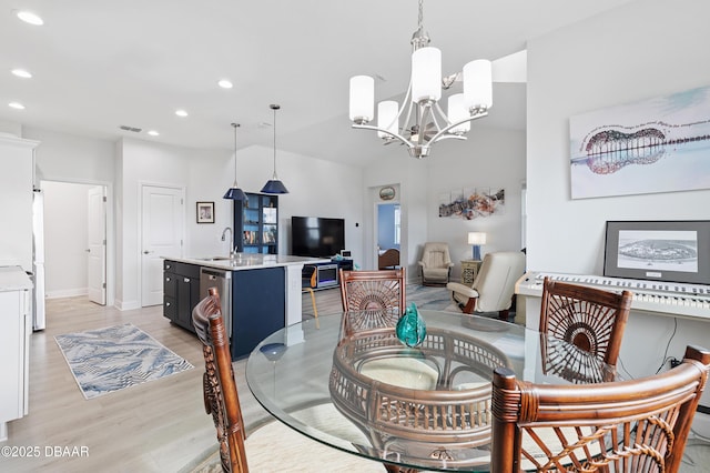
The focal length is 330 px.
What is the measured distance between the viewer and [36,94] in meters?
3.57

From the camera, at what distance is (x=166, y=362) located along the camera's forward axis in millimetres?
3035

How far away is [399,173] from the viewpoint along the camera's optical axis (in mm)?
8039

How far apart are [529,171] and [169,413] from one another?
306 cm

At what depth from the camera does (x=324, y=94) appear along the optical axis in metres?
3.64

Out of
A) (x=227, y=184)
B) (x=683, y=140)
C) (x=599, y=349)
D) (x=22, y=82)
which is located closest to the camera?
(x=599, y=349)

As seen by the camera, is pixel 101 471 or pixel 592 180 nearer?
pixel 101 471

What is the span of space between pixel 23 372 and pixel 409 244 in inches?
261

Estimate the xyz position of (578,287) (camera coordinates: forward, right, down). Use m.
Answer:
(1.62, 1.08, 0.24)

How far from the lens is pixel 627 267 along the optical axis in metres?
2.08

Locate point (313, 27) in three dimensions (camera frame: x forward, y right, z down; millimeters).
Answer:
(2414, -300, -1508)

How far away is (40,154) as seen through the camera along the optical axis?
4703 millimetres

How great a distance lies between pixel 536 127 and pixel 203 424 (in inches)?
121

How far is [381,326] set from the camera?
6.56 feet

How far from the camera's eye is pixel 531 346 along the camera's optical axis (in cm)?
169

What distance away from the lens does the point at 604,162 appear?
86.4 inches

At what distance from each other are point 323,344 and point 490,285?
2.81m

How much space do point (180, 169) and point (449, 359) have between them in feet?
18.5

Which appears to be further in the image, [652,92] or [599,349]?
[652,92]

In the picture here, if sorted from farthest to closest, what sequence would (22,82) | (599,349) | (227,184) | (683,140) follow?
(227,184), (22,82), (683,140), (599,349)

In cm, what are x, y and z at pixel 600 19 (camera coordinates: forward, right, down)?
(222, 163, -144)

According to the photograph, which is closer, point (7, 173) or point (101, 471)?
point (101, 471)

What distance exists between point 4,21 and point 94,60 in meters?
0.58
